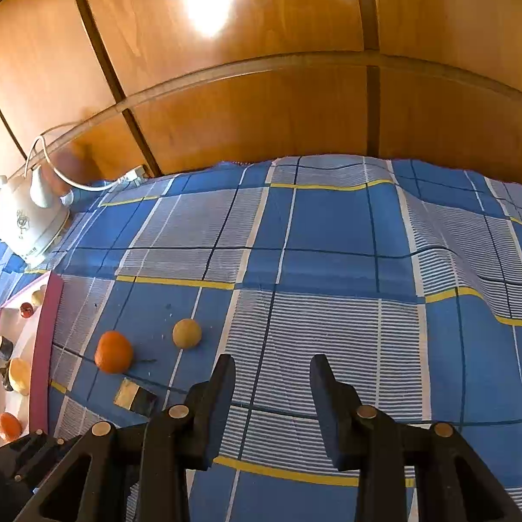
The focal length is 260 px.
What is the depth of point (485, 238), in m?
0.23
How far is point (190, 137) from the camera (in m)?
0.36
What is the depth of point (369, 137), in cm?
32.1
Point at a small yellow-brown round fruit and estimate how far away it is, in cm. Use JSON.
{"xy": [188, 331], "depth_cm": 21.5}
